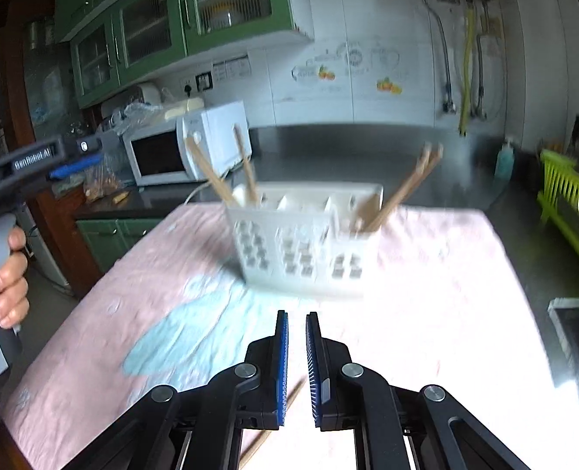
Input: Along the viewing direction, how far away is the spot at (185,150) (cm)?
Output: 83.2 cm
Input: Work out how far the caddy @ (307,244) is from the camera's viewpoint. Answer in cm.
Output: 31.6 cm
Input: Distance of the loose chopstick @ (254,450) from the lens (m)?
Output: 0.197 m
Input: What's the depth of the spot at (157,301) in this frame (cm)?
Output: 39.6 cm
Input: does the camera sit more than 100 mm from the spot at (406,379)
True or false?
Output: true
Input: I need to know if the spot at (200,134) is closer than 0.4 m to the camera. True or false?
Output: false
